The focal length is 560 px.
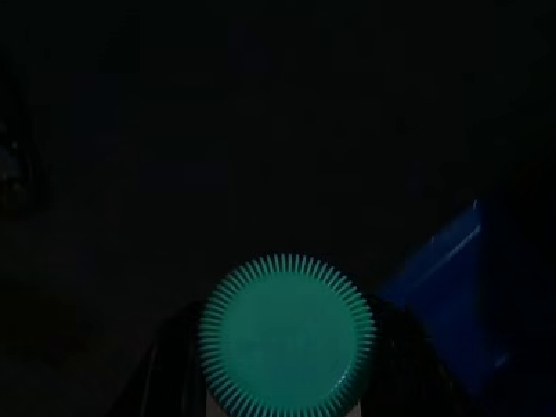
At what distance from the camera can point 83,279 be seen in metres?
0.58

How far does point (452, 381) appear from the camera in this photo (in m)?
0.08

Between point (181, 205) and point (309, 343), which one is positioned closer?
point (309, 343)

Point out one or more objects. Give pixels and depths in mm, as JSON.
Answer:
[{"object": "ribbed green cap", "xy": [288, 345], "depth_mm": 85}]

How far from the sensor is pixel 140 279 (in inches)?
23.37

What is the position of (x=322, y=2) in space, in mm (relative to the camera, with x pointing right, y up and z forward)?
(46, 218, 595)

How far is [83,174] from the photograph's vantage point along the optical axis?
56.5 centimetres

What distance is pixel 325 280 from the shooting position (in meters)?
0.09

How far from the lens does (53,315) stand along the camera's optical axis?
578 millimetres

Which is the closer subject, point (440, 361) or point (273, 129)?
point (440, 361)

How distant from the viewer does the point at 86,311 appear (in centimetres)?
58.3

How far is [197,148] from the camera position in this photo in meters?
0.59

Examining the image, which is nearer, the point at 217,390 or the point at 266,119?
the point at 217,390

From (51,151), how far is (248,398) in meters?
0.53

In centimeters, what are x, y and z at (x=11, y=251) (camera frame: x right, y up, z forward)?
(-27.7, -4.5, 55.1)

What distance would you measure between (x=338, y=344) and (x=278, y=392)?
1.2 cm

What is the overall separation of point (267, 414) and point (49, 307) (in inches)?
21.92
